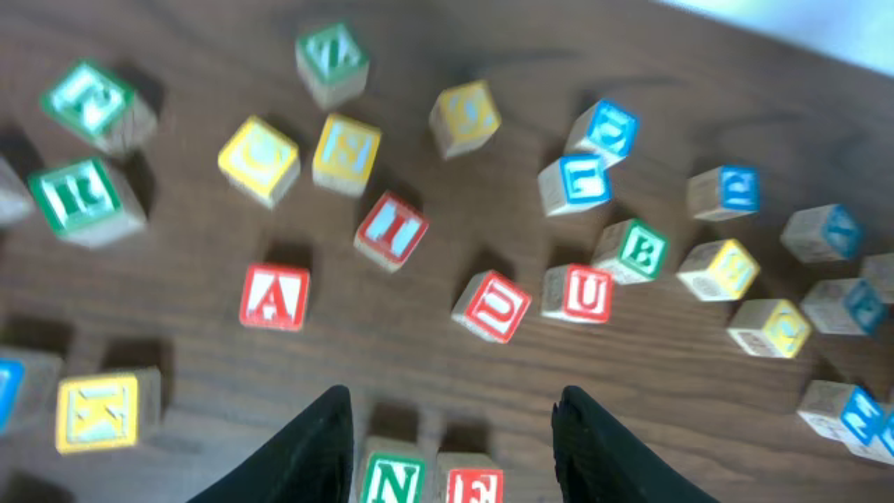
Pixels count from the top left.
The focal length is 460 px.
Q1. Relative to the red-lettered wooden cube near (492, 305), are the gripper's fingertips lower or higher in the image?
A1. In the image, the gripper's fingertips appear lower than the red-lettered wooden cube near (492, 305).

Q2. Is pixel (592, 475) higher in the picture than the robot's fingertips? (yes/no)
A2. No.

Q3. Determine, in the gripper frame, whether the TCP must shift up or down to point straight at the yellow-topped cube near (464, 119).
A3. To aim directly at the yellow-topped cube near (464, 119), the end effector must shift, in its own frame, up.

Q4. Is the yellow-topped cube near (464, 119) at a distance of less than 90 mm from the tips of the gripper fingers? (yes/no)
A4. no

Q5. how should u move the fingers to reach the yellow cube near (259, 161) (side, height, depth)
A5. The fingertips need to go 97 mm to the left, 12 mm up and 156 mm forward.

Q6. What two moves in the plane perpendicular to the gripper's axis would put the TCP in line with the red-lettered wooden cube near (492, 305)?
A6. The in-plane displacement from the gripper axis to the red-lettered wooden cube near (492, 305) amounts to 24 mm to the right and 65 mm down.

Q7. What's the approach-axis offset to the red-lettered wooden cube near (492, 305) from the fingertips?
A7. 142 mm forward.

